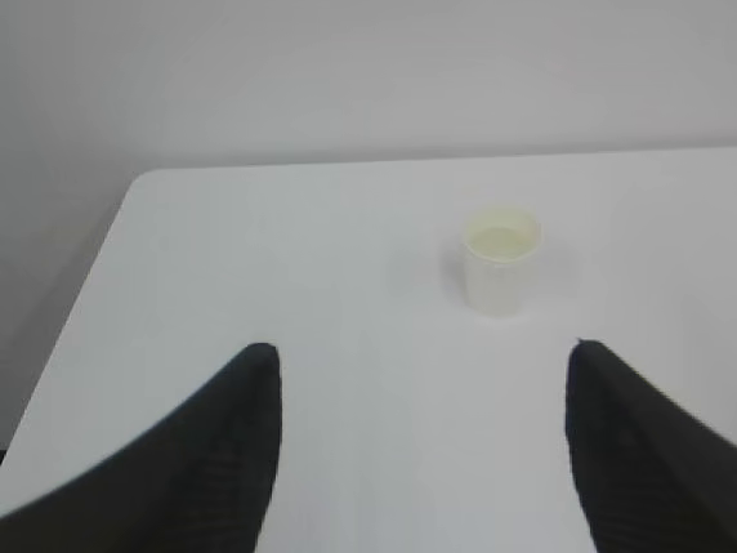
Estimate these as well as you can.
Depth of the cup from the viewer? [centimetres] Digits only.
54.0

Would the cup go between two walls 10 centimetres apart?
Yes

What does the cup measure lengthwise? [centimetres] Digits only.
9.2

